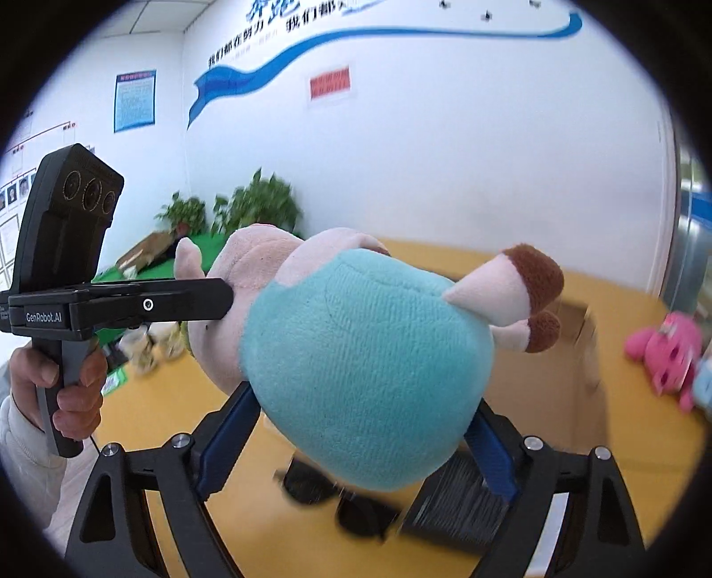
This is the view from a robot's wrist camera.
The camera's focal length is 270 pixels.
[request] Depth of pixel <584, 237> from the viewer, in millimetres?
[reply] The depth is 699 millimetres.
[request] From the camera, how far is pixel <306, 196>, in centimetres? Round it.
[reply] 128 centimetres, roughly.
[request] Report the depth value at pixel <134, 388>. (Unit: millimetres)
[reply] 399 millimetres.
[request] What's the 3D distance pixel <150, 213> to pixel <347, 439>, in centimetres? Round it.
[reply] My estimate is 240 centimetres.
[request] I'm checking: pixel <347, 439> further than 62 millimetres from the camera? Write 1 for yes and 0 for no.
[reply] 1
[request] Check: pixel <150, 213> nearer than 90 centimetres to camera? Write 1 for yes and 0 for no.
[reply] 0
